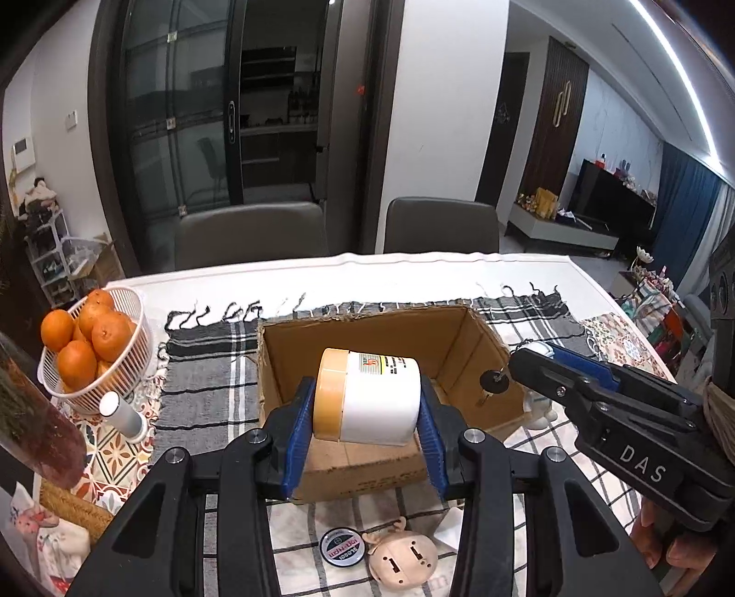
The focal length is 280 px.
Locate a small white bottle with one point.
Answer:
(123, 416)

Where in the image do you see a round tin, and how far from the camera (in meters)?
[341,545], 0.216 meters

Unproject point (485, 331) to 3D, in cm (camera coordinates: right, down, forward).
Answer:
(13.2, 2.1, 28.8)

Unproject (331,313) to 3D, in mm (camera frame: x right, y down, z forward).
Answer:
(-57, 3, 492)

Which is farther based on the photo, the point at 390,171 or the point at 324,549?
the point at 390,171

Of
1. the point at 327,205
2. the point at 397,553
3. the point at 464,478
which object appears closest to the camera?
the point at 464,478

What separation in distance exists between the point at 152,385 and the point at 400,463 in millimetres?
389

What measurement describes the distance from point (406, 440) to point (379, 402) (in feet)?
0.073

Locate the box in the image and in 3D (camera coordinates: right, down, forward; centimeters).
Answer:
[487,340], at (13.3, 3.1, 28.5)

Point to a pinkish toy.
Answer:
[404,554]

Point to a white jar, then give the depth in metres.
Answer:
(372, 397), 0.100 metres

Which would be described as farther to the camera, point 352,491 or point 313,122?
point 313,122

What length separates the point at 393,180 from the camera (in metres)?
1.360

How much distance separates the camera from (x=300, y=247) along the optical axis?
623 mm

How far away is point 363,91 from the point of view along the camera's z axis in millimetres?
1170

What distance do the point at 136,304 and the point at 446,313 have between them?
1.652 ft

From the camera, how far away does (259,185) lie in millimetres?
2890

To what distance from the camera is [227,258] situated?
0.592 meters

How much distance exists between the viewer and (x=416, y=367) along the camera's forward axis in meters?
0.112

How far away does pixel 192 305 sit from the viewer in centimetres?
48.1

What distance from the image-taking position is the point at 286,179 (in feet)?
9.614

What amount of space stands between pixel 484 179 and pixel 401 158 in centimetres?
221.4
